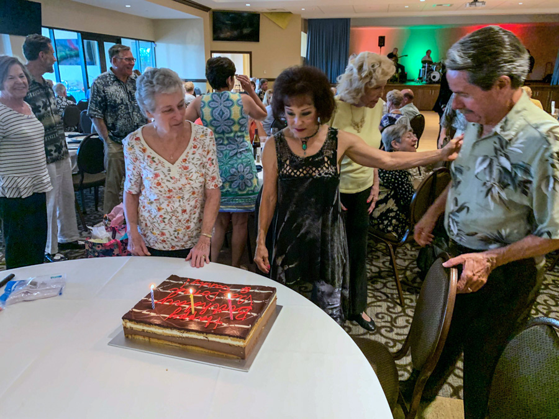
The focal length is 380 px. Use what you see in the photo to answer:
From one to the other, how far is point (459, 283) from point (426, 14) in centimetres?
1438

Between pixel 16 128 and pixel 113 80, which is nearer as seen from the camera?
pixel 16 128

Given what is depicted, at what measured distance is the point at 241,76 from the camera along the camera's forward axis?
3.29 metres

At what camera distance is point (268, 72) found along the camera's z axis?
1359 cm

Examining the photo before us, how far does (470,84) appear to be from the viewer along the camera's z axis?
1245 mm

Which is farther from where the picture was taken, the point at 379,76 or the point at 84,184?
the point at 84,184

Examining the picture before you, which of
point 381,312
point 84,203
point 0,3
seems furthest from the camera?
point 0,3

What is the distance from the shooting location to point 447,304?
3.67 ft

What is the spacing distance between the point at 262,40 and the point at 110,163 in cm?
1078

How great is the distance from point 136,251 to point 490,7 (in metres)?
13.9

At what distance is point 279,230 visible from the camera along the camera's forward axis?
6.03ft

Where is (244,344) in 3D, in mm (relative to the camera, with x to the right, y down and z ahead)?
(-94, 363, 1025)

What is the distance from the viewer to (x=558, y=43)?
14.5 m

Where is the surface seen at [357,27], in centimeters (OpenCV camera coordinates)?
(308, -721, 1510)

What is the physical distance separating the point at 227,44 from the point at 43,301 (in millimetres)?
12941

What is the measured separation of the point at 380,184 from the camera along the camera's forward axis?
276 cm

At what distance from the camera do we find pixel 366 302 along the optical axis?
102 inches

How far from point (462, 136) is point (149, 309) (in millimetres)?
1376

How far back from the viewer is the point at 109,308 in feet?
4.23

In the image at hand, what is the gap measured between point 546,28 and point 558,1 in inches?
175

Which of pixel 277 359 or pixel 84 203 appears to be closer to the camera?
pixel 277 359

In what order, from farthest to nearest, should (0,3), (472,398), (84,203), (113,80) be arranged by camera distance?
(0,3) → (84,203) → (113,80) → (472,398)

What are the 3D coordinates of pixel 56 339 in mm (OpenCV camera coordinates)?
(-665, 386, 1139)
